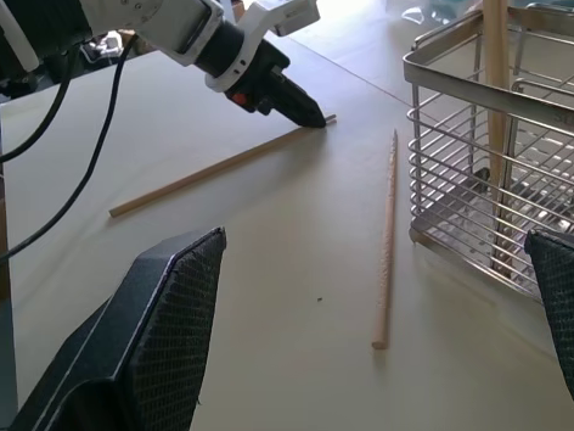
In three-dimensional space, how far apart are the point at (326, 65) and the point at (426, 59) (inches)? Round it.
14 inches
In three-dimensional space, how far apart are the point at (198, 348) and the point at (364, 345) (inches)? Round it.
9 inches
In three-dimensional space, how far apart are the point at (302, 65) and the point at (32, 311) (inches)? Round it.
16 inches
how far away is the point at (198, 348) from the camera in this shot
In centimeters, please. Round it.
8 centimeters
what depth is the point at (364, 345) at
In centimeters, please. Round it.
29 centimeters
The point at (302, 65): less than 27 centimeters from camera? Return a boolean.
False
